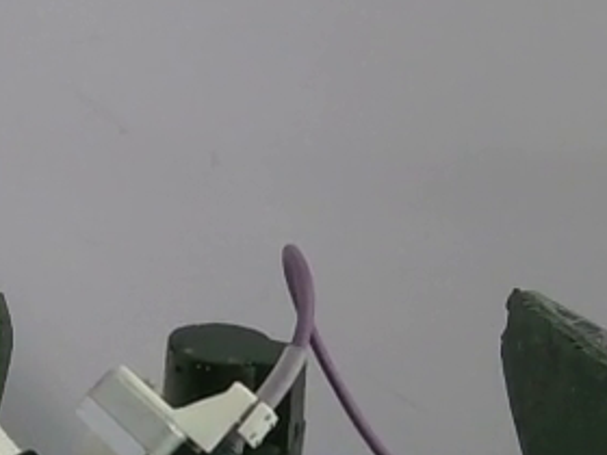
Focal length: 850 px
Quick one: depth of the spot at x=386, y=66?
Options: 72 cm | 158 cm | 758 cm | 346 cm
72 cm
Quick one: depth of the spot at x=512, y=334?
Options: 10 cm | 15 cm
15 cm
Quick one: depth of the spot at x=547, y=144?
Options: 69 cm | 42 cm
69 cm
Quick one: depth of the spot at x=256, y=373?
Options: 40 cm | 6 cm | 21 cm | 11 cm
40 cm
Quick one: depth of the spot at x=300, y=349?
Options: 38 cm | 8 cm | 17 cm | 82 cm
38 cm
